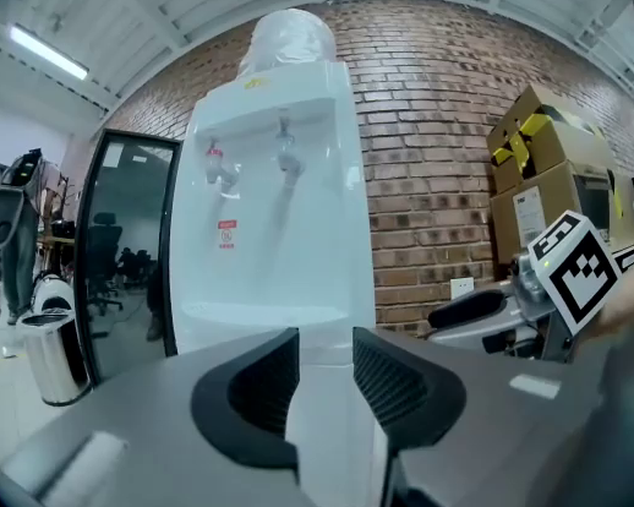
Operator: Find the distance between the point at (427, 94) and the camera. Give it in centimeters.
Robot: 53.3 centimeters
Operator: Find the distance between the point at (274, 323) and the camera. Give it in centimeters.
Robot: 18.7 centimeters
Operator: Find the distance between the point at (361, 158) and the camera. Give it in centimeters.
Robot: 20.0 centimeters
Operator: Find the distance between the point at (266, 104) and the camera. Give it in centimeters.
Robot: 22.1 centimeters
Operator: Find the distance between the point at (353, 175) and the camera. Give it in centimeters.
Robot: 20.0 centimeters
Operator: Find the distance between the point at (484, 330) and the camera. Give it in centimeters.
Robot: 12.1 centimeters
